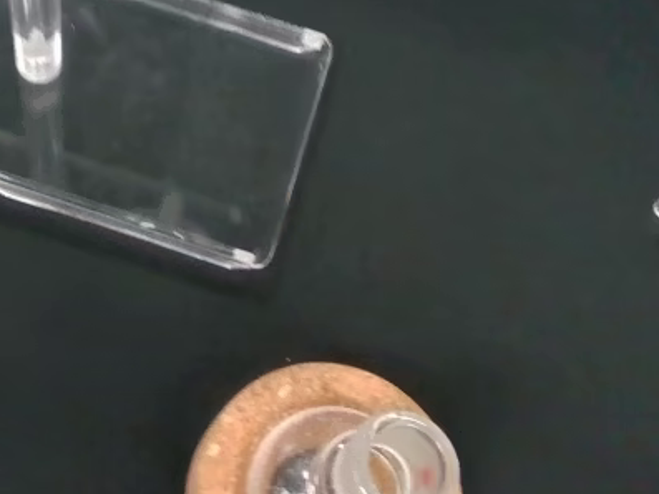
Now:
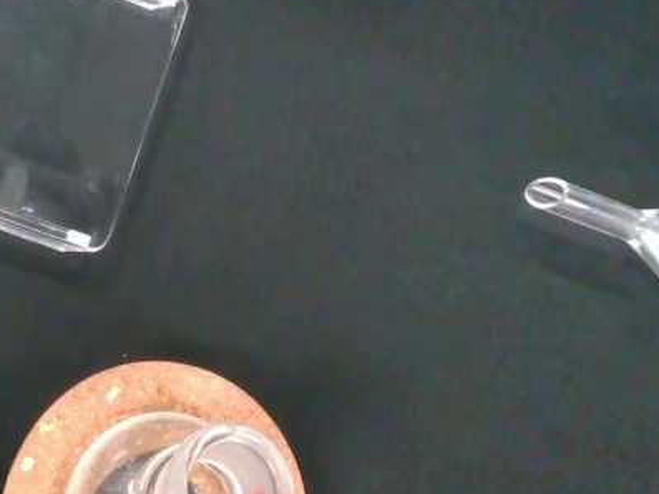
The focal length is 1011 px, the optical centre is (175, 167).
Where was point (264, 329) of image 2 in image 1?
[413, 335]
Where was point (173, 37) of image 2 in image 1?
[320, 77]
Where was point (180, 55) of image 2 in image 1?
[326, 92]
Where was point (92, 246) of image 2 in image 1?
[256, 263]
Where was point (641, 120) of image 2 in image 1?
out of view
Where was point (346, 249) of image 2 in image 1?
[485, 262]
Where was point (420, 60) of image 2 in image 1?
[549, 86]
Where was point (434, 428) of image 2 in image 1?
[575, 424]
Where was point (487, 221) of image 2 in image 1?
[618, 233]
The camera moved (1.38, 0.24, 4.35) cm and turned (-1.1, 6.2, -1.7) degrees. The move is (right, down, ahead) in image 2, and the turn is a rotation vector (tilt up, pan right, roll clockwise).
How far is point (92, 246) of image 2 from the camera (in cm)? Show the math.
Match in image 1: (256, 263)
Lens distortion: small
With the camera's turn undone = (256, 263) rotated by (1.1, -6.2, 1.7) degrees = (144, 244)
Shift in x = 144 - 92 = 52 px
Pixels from centre = 144 - 175 = -31 px
Depth = (focal length * move right - pixels from centre * move ahead) / shift = (1011 * 1.38 - (-31) * 4.35) / 52 = (1395.18 - (-134.85)) / 52 = 1530.03 / 52 = 29.4 cm
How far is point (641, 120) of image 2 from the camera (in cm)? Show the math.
Match in image 1: out of view, so can't triangulate
Estimated depth ≈ 36.2 cm
